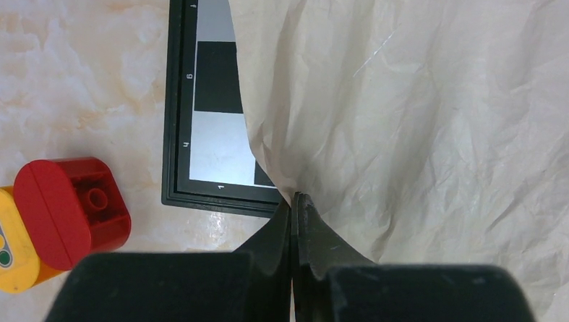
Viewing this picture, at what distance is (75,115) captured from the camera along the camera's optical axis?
8.04 inches

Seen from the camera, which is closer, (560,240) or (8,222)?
(560,240)

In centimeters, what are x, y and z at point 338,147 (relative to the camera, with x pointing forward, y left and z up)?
(15.4, -2.7, 0.6)

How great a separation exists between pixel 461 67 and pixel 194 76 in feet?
0.435

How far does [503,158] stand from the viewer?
0.476 ft

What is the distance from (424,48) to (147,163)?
16.9 cm

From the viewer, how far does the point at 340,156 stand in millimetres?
154

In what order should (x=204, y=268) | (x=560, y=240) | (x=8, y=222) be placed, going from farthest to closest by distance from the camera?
(x=8, y=222), (x=560, y=240), (x=204, y=268)

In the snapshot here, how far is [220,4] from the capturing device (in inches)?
6.19

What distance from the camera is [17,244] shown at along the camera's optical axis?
0.180 meters

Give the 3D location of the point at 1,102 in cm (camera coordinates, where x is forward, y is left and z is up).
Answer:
(21.6, 19.0, 3.9)

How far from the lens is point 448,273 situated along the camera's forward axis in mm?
32

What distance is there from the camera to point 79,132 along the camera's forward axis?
0.204m

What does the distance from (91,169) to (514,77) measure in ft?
0.762

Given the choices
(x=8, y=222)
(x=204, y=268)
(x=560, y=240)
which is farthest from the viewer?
(x=8, y=222)

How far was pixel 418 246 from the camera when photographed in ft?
0.510

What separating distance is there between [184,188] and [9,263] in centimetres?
11.3

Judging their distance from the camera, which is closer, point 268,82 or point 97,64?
point 268,82

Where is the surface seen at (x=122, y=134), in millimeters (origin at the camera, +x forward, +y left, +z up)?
(198, 101, 16)

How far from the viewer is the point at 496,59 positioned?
14.2 cm

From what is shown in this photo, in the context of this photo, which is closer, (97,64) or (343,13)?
(343,13)

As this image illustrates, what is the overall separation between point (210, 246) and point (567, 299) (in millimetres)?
187

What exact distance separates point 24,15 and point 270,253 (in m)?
0.239
